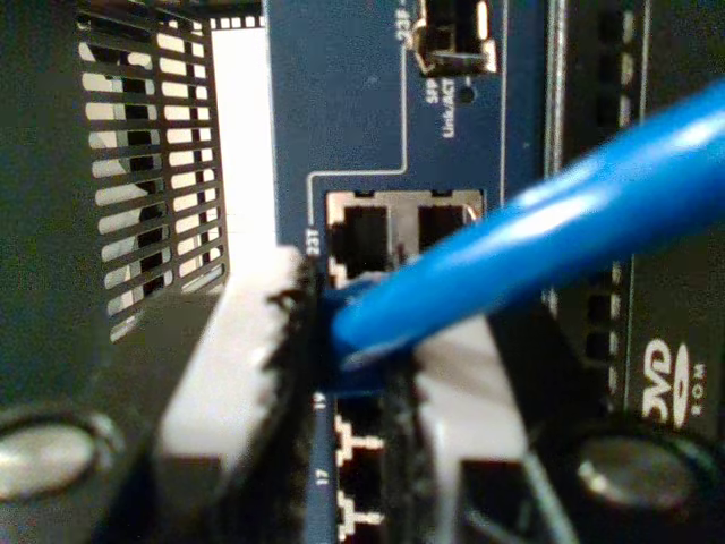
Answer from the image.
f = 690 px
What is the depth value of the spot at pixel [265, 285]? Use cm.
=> 9.2
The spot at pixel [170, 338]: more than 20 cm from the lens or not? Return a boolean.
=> false
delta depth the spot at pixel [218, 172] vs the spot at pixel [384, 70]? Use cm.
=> 40.3
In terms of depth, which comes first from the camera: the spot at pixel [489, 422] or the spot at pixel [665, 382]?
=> spot at pixel [489, 422]
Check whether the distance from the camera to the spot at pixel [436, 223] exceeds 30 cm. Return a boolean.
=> false
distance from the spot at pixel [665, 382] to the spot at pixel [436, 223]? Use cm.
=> 4.3
